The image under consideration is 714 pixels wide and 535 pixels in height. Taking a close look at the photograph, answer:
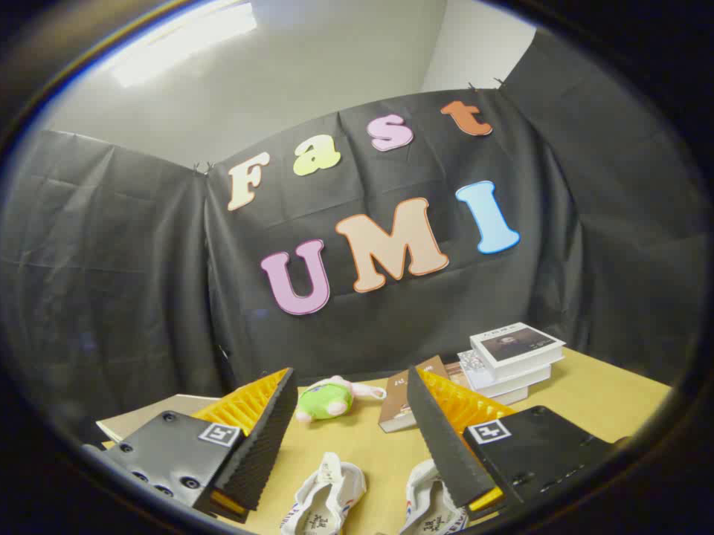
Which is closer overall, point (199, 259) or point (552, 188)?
point (552, 188)

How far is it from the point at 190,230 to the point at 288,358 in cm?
96.5

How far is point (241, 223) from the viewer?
1.137 m

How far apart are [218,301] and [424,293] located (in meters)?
0.949

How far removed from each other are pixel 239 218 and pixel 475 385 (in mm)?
1262

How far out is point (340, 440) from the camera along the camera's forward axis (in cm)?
38.8

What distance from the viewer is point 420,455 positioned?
28.4 cm

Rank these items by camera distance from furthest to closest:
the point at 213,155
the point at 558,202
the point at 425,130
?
1. the point at 213,155
2. the point at 425,130
3. the point at 558,202

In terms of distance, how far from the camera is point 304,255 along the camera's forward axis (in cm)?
101.7

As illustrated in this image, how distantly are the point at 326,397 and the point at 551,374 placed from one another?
54.5cm

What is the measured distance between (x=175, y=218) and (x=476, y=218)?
4.833ft

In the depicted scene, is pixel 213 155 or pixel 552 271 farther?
pixel 213 155

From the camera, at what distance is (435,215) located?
883 mm

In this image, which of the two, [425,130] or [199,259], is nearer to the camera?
[425,130]

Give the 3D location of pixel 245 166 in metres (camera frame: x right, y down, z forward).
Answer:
(-0.644, -0.679, 1.193)

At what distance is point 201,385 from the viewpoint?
2.608 feet

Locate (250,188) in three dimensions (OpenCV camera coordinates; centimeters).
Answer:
(-56.6, -48.9, 115.2)

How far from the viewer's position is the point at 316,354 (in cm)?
96.9

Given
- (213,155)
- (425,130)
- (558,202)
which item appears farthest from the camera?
(213,155)

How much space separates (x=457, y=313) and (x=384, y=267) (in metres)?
0.339

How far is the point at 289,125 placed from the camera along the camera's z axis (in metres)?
1.133

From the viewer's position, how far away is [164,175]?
102.3 centimetres

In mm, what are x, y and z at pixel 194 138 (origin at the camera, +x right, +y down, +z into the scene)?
(-1116, -1038, 1165)
